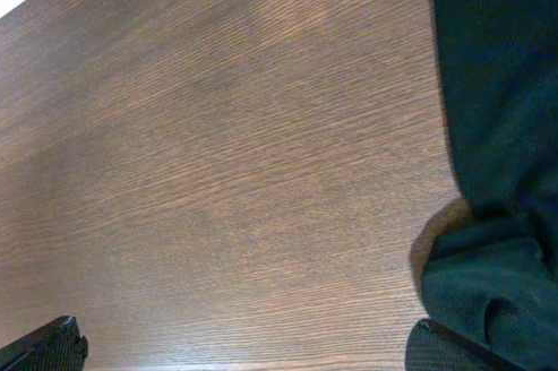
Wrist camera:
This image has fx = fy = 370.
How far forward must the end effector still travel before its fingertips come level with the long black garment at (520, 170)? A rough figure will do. 14 cm from the fingertips.
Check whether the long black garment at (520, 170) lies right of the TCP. Yes
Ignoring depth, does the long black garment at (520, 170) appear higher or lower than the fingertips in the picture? The long black garment at (520, 170) is higher in the picture.
